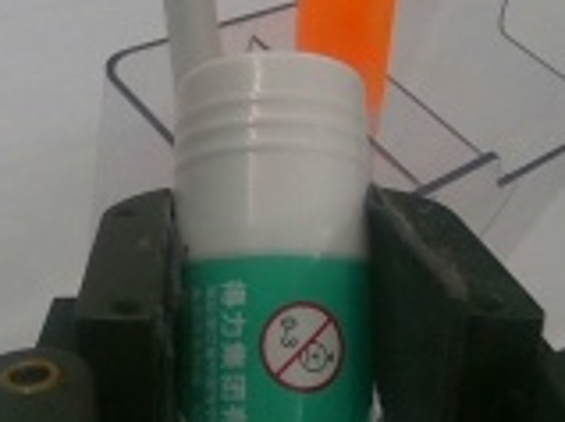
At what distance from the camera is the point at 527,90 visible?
227 millimetres

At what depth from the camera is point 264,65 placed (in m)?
0.103

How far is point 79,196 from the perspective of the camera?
26.5 cm

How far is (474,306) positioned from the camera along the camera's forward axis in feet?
0.256

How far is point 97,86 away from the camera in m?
0.308

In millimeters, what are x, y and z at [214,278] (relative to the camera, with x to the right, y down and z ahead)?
(-9, 8, 95)

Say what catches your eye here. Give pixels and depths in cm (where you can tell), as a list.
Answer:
- glue stick (271, 349): 9.1 cm
- orange marker (346, 5): 17.8 cm
- clear organizer (524, 118)

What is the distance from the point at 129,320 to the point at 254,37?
0.395ft

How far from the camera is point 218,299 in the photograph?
9.4 centimetres

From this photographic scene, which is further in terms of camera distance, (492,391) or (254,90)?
(254,90)

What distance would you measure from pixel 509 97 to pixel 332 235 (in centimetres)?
14.9

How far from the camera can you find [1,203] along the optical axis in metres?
0.254

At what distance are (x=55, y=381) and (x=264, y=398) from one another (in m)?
0.028

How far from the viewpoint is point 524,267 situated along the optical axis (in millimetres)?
297

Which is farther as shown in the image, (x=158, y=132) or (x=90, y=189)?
(x=90, y=189)

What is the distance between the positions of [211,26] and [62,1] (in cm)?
20.8

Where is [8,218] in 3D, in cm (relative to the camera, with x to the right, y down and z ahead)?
(-9.2, 0.2, 25.1)
